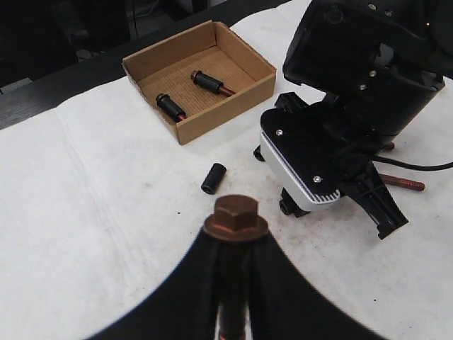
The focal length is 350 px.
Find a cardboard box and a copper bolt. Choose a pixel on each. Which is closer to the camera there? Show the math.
Cardboard box: pixel (208, 47), depth ~ 55.1 cm
Copper bolt: pixel (405, 183), depth ~ 38.9 cm
Depths: 38.9 < 55.1
Closer: copper bolt
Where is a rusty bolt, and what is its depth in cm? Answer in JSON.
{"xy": [235, 221], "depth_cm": 10.2}
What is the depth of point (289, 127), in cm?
25.6
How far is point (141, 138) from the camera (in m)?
0.453
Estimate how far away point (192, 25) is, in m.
0.593
